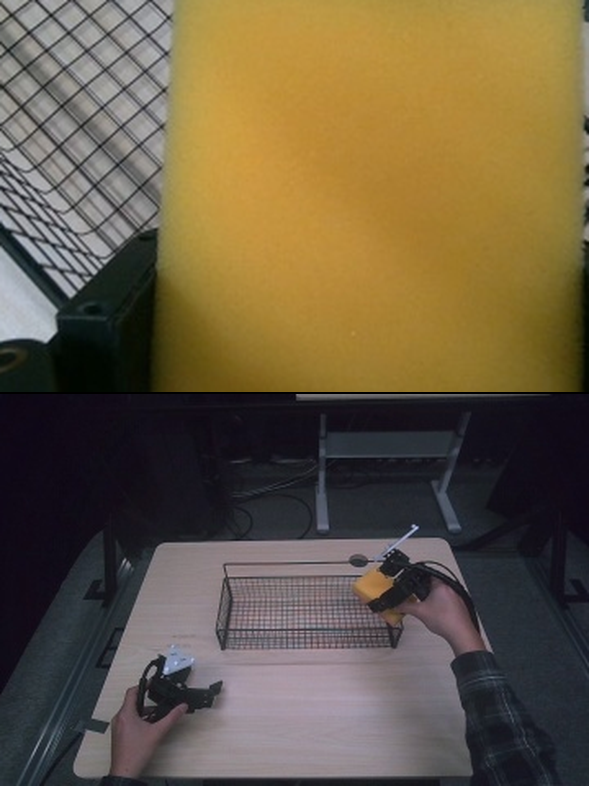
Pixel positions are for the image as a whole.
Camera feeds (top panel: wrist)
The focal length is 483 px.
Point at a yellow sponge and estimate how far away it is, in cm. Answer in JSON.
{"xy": [371, 227], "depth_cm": 7.2}
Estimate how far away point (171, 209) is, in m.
0.074
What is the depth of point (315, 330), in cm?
7.2
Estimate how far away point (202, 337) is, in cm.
7.3
